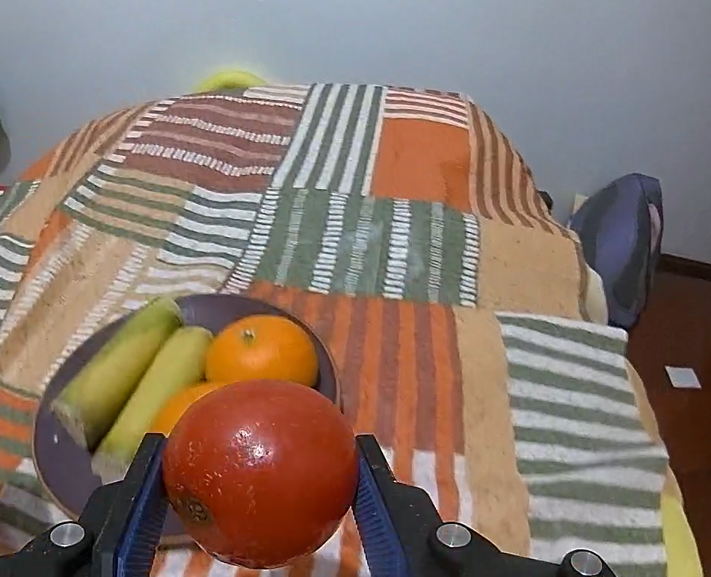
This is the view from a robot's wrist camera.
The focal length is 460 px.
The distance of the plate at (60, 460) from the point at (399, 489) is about 0.226 m.
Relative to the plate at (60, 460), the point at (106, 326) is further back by 0.088 m.
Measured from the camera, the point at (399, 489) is 0.088 m away.
